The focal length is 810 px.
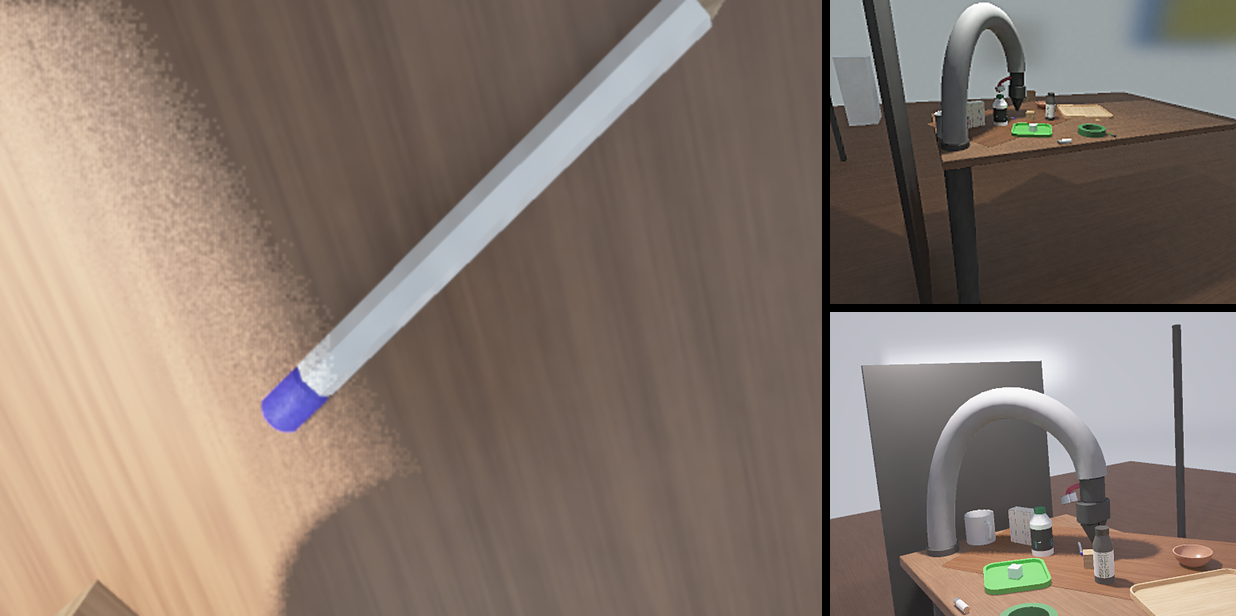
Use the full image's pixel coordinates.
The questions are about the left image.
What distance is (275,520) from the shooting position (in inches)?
5.48

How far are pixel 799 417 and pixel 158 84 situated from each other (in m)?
0.110

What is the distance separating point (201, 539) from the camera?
141mm

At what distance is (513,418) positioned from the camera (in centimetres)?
13.1

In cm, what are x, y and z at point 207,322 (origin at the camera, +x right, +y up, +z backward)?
(-3.2, -0.2, -12.9)

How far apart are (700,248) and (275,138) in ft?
0.213

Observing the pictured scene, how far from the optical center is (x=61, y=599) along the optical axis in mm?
146

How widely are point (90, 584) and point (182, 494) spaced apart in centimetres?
2.6

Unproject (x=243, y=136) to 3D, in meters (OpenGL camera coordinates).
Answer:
(-0.025, 0.025, -0.120)

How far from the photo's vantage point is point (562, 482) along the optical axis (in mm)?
134

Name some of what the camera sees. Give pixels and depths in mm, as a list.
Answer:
- pencil [506, 191]: 114 mm

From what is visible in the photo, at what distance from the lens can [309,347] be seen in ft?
0.425

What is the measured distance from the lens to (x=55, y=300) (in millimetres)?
130

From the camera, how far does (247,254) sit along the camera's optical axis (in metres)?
0.126

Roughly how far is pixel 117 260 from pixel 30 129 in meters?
0.023
